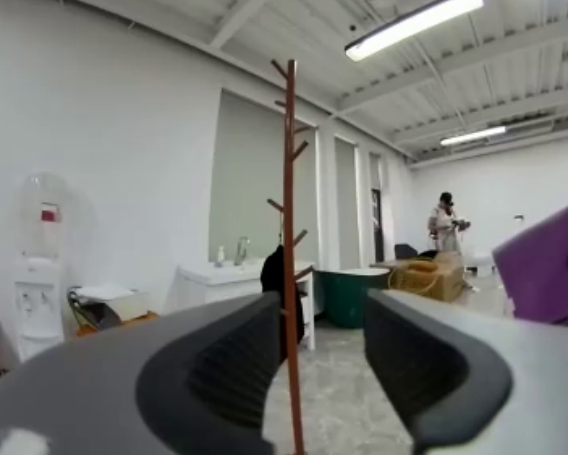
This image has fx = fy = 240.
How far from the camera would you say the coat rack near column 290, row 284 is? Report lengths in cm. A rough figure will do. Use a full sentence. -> The coat rack near column 290, row 284 is at a depth of 75 centimeters.
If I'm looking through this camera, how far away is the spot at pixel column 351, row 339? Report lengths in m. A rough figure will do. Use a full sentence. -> Measured from the camera, the spot at pixel column 351, row 339 is 2.23 meters away.
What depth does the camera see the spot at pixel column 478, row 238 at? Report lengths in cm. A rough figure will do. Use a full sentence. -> The spot at pixel column 478, row 238 has a depth from the camera of 380 centimeters.
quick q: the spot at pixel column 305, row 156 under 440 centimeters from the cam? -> Yes
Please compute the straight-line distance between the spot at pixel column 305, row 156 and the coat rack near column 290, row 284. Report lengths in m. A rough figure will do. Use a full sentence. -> The spot at pixel column 305, row 156 and the coat rack near column 290, row 284 sit about 2.42 meters from each other.
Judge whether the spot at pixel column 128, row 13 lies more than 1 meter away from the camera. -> Yes
